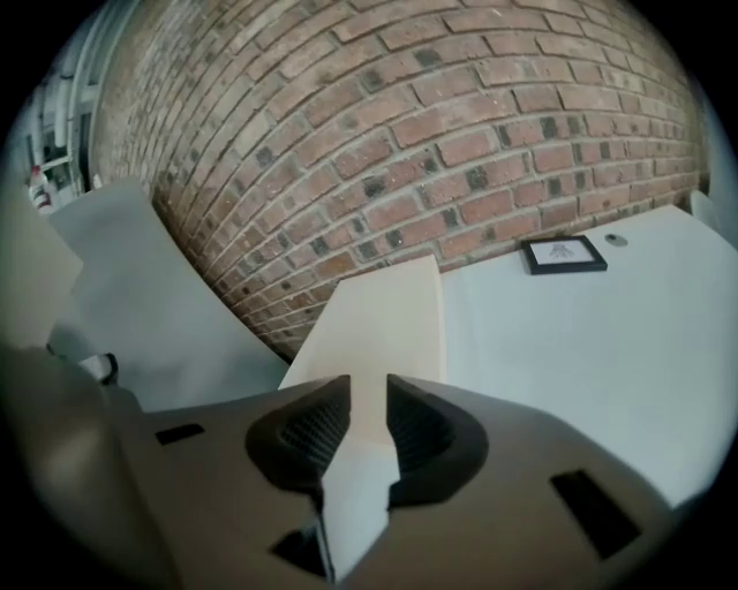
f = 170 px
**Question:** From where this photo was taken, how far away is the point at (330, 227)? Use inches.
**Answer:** 14.7

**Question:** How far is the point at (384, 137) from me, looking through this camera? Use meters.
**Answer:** 0.249

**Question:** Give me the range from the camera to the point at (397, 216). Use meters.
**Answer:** 0.337

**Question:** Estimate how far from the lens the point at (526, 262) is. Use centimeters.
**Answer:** 28.1

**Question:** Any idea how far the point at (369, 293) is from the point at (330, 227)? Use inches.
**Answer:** 6.8

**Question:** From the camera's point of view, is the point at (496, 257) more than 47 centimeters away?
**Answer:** nope

